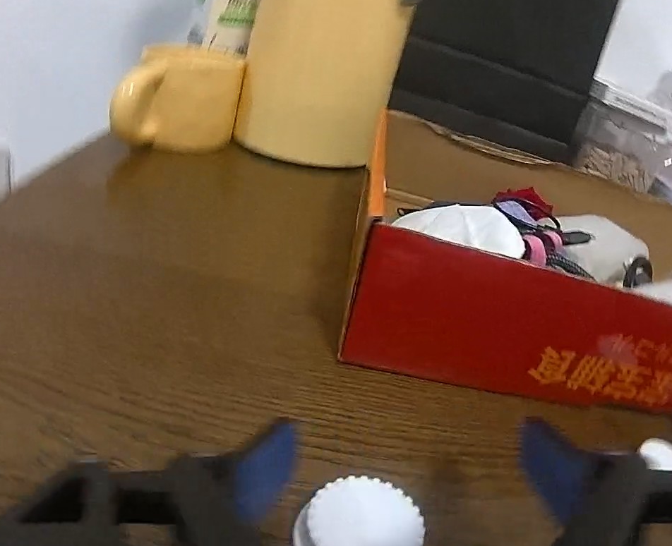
- how far the point at (10, 41) from the point at (632, 422)
I need it in millimeters. Roughly is fine.
- 927mm.
- What's the length of the vector from the point at (131, 222) to the point at (468, 33) in millimeters? Roughly is fine.
- 411mm.
- Say the depth of the point at (331, 402). I need it in millimeters. Roughly is fine.
- 215mm.
- Is the point at (632, 422) or the point at (586, 17) the nearer one?
- The point at (632, 422).
